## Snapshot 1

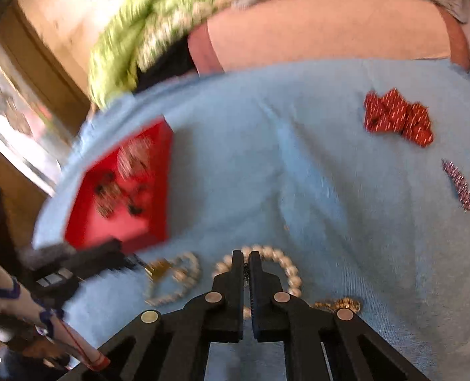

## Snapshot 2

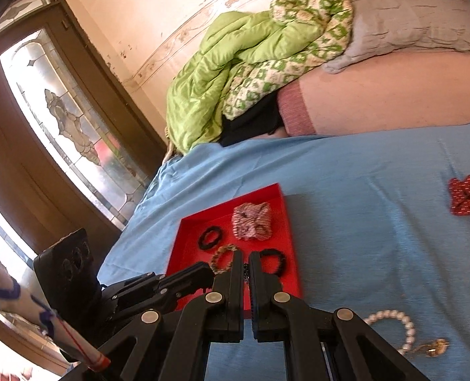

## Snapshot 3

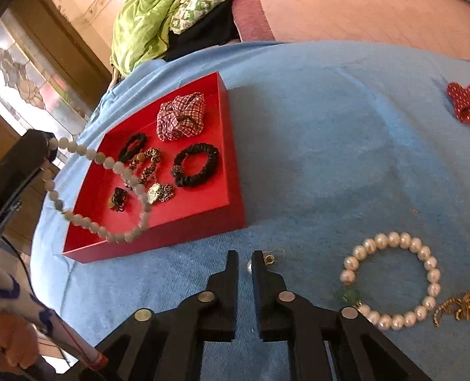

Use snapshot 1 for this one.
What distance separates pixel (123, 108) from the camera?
21 inches
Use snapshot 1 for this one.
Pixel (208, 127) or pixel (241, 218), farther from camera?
pixel (208, 127)
